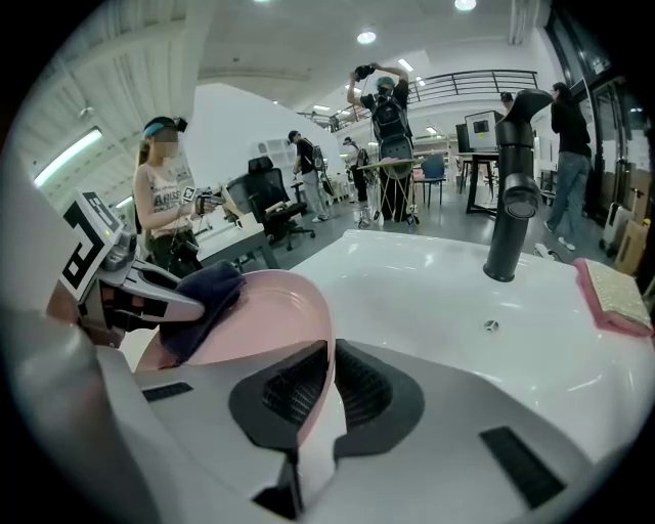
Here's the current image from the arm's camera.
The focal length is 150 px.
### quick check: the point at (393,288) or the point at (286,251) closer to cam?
the point at (393,288)

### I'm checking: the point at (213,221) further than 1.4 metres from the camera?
yep

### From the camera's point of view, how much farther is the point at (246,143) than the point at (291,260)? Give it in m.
approx. 0.63 metres

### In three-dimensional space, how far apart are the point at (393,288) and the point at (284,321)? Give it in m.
approx. 0.15 metres

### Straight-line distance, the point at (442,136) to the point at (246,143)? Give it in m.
approx. 4.94 metres

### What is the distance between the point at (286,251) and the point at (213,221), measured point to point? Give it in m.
approx. 1.33 metres

